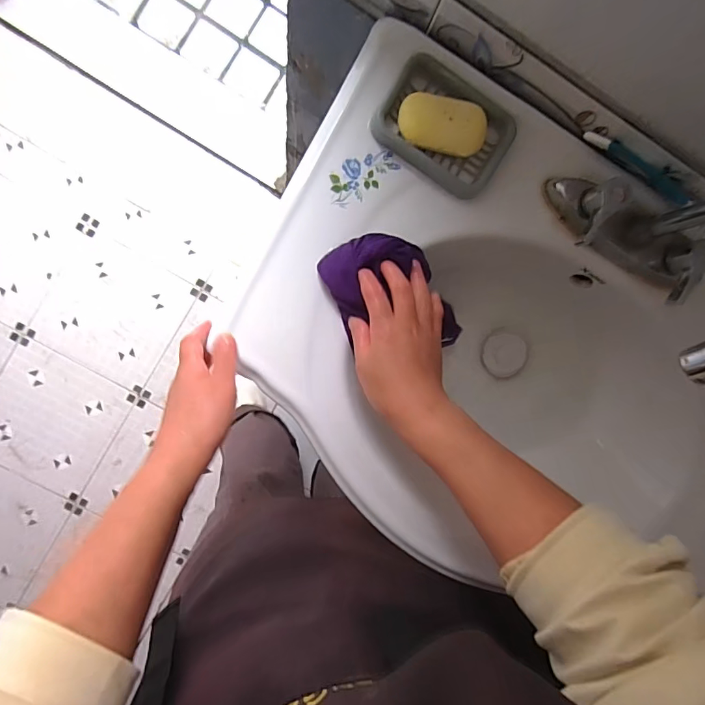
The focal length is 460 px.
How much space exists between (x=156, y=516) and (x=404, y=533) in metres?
0.232

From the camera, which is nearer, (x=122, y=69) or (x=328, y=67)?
(x=328, y=67)

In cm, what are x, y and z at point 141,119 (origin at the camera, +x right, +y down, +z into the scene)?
(-49.4, -54.4, 107.9)

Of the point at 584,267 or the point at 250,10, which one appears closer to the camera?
the point at 584,267

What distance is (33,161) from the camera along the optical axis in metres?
1.044

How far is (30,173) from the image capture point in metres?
1.043

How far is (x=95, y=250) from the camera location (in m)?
1.079

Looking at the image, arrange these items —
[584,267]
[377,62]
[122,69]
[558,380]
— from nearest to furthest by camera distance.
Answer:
[377,62] < [584,267] < [558,380] < [122,69]

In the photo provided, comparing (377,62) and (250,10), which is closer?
(377,62)

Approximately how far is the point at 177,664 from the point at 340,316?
0.307 meters

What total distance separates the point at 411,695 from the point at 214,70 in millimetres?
1274

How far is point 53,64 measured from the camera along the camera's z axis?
104.3 cm

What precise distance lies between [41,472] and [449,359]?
3.433ft

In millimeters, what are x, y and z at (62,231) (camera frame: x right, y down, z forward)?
(-671, -279, 1065)

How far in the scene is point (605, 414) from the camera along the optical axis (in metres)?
0.512

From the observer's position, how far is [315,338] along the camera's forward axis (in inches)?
16.64

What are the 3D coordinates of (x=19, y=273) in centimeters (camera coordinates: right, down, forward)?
(-76.6, -18.2, 106.0)

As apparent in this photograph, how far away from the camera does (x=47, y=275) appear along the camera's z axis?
1070mm

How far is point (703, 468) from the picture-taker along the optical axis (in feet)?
1.565

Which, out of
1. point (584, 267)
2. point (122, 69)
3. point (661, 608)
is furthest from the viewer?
point (122, 69)

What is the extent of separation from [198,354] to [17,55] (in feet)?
3.668

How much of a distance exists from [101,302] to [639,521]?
1113 mm

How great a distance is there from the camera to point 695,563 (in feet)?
1.528
